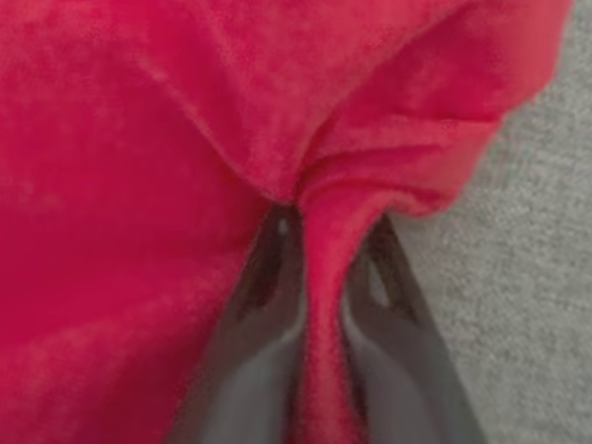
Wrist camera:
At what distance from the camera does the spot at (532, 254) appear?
3.9 in
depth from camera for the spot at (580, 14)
4.1 in
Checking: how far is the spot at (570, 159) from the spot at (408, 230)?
1.1 in
